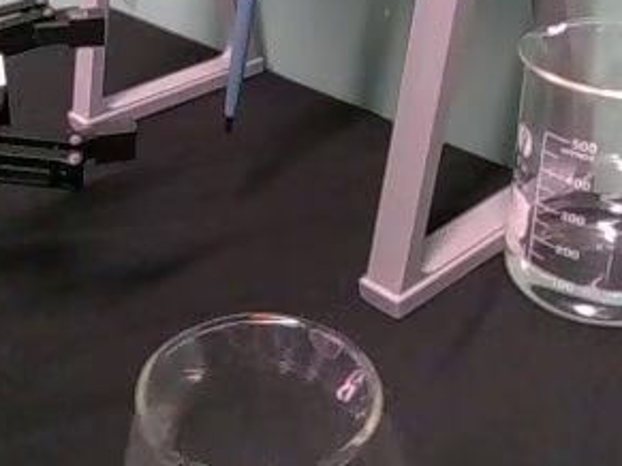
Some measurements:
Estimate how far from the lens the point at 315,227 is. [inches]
18.5 in
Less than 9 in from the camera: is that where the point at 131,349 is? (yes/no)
no
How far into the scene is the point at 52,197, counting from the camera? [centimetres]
50.2 cm
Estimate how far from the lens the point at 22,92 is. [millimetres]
641 mm
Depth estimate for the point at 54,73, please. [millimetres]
672 mm
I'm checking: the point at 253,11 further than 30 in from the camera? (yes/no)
no
